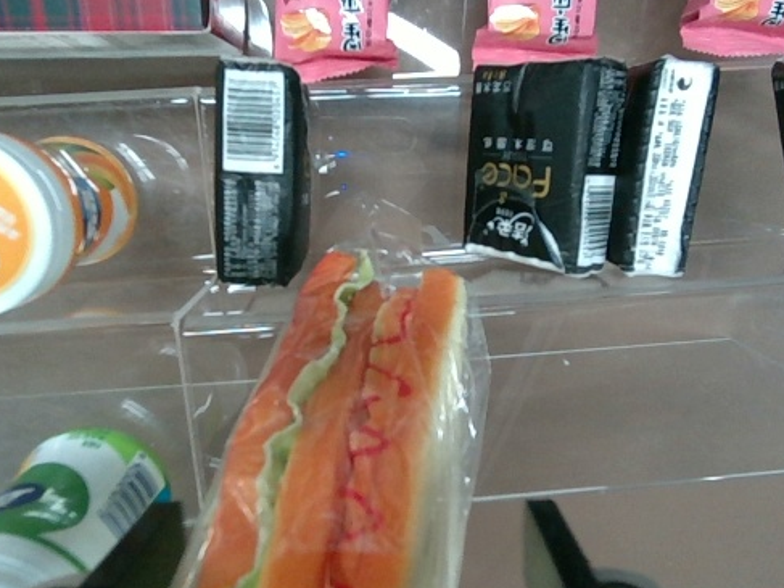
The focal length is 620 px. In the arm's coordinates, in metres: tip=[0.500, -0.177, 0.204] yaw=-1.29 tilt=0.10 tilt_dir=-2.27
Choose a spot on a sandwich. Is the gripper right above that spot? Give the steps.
Sandwich: at (343, 456)
Spot straight below the gripper: (359, 510)
Offset right in the picture ≈ -0.002 m
Offset up in the picture ≈ 0.021 m
Picture right, in the arm's axes = (cos(yaw), sin(yaw)) = (cos(-1.29), sin(-1.29)) = (0.277, -0.961)
Picture up, in the arm's axes = (-sin(yaw), cos(yaw)) = (0.961, 0.277)
Move = offset right × picture right + offset up × picture up = -0.002 × (0.277, -0.961) + 0.021 × (0.961, 0.277) = (0.020, 0.008) m
Goal = tip + move = (0.500, -0.177) + (0.020, 0.008) = (0.520, -0.169) m
Distance to move = √(0.020² + 0.008²) = 0.022 m
Lined up (within 0.02 m)? 0.022 ≥ 0.02, so no
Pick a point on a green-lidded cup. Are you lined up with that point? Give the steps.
Green-lidded cup: at (37, 530)
Spot straight below the gripper: (359, 510)
Offset right in the picture ≈ -0.081 m
Offset up in the picture ≈ -0.004 m
Picture right, in the arm's axes = (cos(yaw), sin(yaw)) = (cos(-1.29), sin(-1.29)) = (0.277, -0.961)
Picture up, in the arm's axes = (-sin(yaw), cos(yaw)) = (0.961, 0.277)
Move = offset right × picture right + offset up × picture up = -0.081 × (0.277, -0.961) + (-0.004) × (0.961, 0.277) = (-0.026, 0.077) m
Goal = tip + move = (0.500, -0.177) + (-0.026, 0.077) = (0.474, -0.100) m
Distance to move = √((-0.026)² + 0.077²) = 0.081 m
Lined up (within 0.02 m)? 0.081 ≥ 0.02, so no
